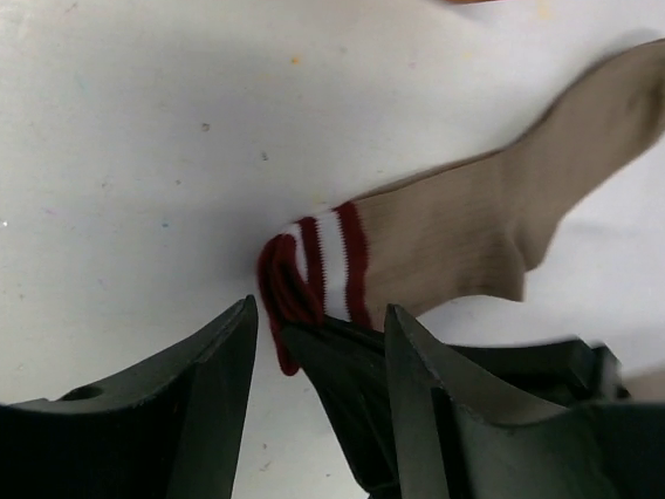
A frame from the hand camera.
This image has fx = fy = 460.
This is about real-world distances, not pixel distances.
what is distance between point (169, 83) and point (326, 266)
~4.1 inches
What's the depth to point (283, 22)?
~6.8 inches
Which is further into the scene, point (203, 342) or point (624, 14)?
point (624, 14)
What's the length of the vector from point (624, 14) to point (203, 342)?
~11.9 inches
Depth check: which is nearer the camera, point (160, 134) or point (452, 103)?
point (160, 134)
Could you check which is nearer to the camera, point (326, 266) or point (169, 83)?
point (169, 83)
